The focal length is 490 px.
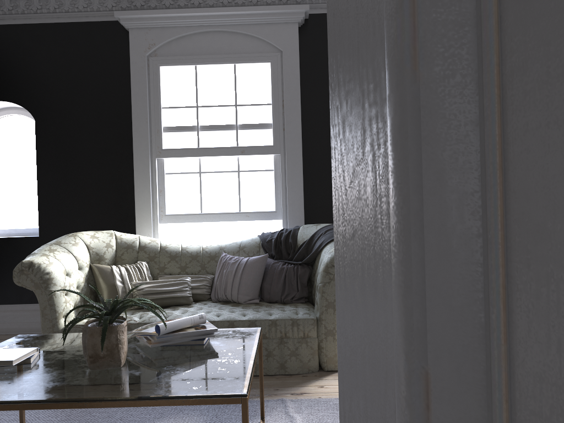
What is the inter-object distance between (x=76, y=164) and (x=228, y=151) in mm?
1730

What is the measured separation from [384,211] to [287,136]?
517 centimetres

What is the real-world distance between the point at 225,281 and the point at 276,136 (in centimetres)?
179

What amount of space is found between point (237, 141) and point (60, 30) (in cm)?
235

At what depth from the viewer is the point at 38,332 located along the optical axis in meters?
5.44

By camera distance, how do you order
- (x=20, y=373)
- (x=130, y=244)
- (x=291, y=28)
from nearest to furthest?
(x=20, y=373)
(x=130, y=244)
(x=291, y=28)

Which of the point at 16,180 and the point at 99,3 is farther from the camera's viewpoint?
the point at 16,180

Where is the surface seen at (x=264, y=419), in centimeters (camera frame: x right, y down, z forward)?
(-10, 116, 286)

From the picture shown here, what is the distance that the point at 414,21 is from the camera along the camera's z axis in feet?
0.63

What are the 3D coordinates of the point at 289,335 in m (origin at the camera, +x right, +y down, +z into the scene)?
(0.06, 0.89, 3.80)

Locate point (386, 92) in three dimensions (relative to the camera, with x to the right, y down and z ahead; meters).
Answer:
(0.05, -0.06, 0.21)

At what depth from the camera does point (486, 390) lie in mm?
185

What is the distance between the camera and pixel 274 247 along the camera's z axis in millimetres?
4665

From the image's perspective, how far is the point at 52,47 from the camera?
5457 millimetres

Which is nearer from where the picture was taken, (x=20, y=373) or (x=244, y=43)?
(x=20, y=373)

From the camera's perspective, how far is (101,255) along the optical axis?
14.9ft

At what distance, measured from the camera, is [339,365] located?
282 mm

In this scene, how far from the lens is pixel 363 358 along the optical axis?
248 millimetres

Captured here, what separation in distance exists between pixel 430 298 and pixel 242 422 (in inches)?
69.6

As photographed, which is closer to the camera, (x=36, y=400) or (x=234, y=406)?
(x=36, y=400)

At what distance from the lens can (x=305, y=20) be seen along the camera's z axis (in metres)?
5.43

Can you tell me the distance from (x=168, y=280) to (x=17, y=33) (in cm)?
343

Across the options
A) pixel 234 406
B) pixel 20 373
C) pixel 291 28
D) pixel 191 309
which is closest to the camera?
pixel 20 373
